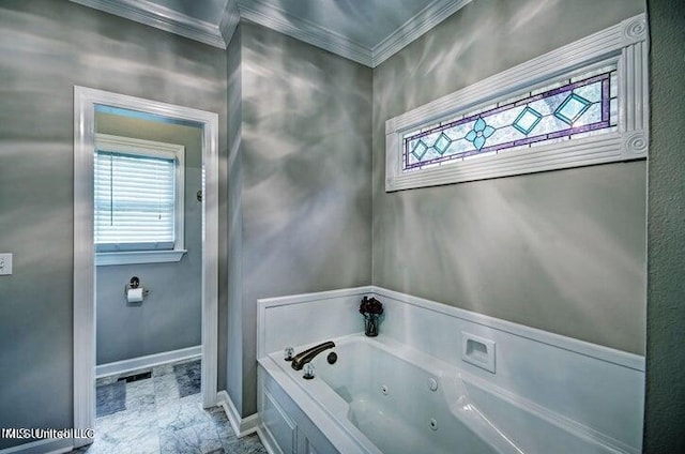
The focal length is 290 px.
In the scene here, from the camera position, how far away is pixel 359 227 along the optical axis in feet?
7.65

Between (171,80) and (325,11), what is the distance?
1.11 meters

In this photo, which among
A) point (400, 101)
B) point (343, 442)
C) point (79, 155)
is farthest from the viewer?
point (400, 101)

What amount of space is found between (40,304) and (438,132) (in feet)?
8.39

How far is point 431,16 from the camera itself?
186 cm

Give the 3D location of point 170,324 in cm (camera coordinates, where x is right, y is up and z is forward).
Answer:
(-165, -94, 283)

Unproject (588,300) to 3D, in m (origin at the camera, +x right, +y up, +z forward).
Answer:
(1.04, -0.31, 1.25)

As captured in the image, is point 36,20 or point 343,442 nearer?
point 343,442

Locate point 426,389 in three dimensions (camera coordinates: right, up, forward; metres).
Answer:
(0.48, -0.92, 1.68)

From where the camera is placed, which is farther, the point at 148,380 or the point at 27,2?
the point at 148,380

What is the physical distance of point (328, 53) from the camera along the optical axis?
2180 millimetres

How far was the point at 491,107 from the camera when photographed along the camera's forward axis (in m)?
1.64

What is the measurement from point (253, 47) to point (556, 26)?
1652 mm

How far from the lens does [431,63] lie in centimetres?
192

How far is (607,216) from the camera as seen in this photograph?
120 cm

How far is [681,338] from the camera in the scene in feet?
1.72

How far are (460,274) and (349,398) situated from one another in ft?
3.63

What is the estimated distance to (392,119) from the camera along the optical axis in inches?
87.4

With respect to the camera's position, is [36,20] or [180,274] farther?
[180,274]

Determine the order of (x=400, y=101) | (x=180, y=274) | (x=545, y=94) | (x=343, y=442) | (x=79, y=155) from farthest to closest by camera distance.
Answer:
(x=180, y=274) → (x=400, y=101) → (x=79, y=155) → (x=545, y=94) → (x=343, y=442)

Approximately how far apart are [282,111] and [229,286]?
127 centimetres

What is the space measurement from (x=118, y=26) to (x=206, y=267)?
5.20 ft

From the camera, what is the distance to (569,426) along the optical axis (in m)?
1.23
